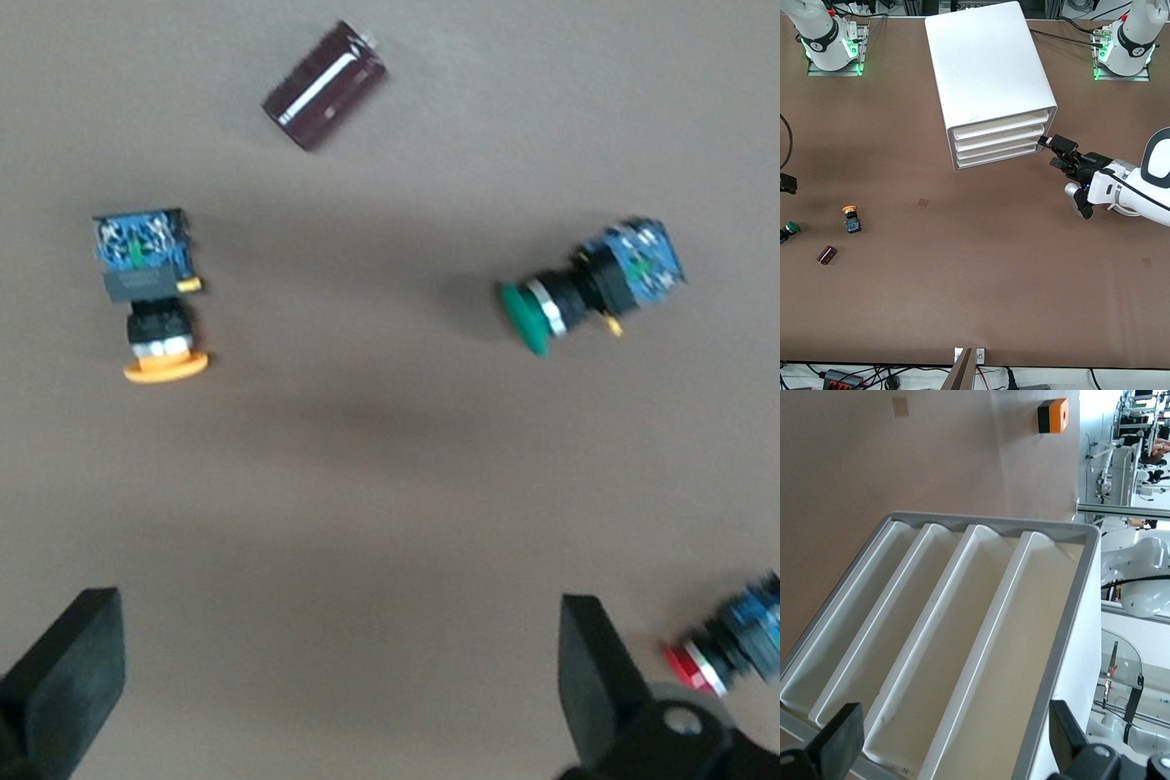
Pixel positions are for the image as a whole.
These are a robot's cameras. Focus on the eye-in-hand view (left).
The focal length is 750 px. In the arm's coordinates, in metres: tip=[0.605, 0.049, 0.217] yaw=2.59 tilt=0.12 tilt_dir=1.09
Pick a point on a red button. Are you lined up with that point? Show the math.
Red button: pixel (744, 637)
Spot straight below the gripper: (367, 356)
Offset right in the picture ≈ 0.198 m
Offset up in the picture ≈ -0.152 m
Picture right, in the arm's axes = (cos(yaw), sin(yaw)) = (cos(2.59), sin(2.59)) = (-0.852, 0.524)
Picture up, in the arm's axes = (-sin(yaw), cos(yaw)) = (-0.524, -0.852)
Move = offset right × picture right + offset up × picture up = 0.198 × (-0.852, 0.524) + (-0.152) × (-0.524, -0.852) = (-0.089, 0.233) m
New position = tip + move = (0.605, 0.049) + (-0.089, 0.233) = (0.516, 0.282) m
Distance to move = √((-0.089)² + 0.233²) = 0.249 m
Lined up (within 0.02 m)? 0.249 ≥ 0.02, so no
